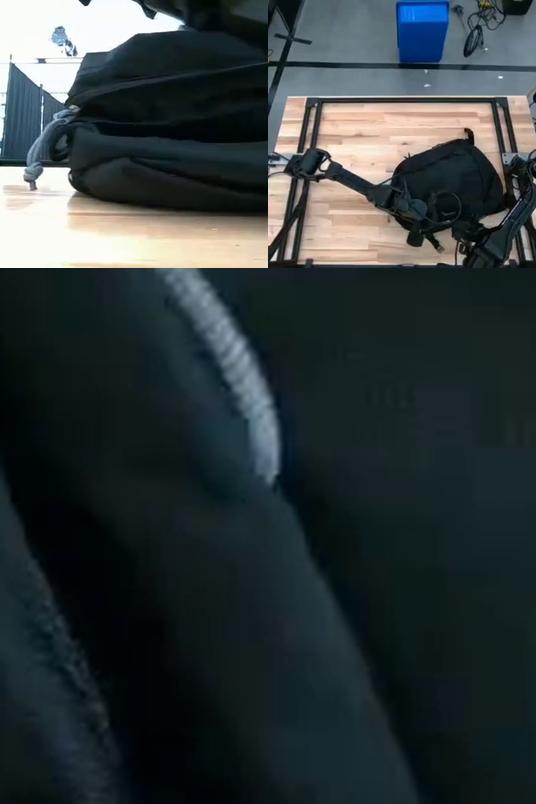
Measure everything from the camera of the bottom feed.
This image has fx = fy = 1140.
<question>Going by depth from the camera, is the spot at pixel column 433, row 704 the nearer one relative to the spot at pixel column 169, row 648? Write 1 for yes and 0 for no.</question>
<answer>0</answer>
<question>How far is the spot at pixel column 348, row 620 beyond the spot at pixel column 36, row 770 as seen from the camera? Use cm. Answer in a sentence.</question>
<answer>Relative to the spot at pixel column 36, row 770, the spot at pixel column 348, row 620 is further back by 4.0 centimetres.</answer>
<question>From the camera's point of view, is the spot at pixel column 78, row 602 more than 9 centimetres away? Write 1 for yes and 0 for no.</question>
<answer>1</answer>
<question>how far apart the spot at pixel column 309, row 655 and the spot at pixel column 348, row 620
Use cm. Answer in a sentence.</question>
<answer>The segment joining the spot at pixel column 309, row 655 and the spot at pixel column 348, row 620 has a length of 2.0 centimetres.</answer>
<question>What's the spatial distance between the spot at pixel column 433, row 704 and the spot at pixel column 36, row 770? Use cm. Answer in a sentence.</question>
<answer>The spot at pixel column 36, row 770 lies at a distance from the spot at pixel column 433, row 704 of about 5.5 centimetres.</answer>
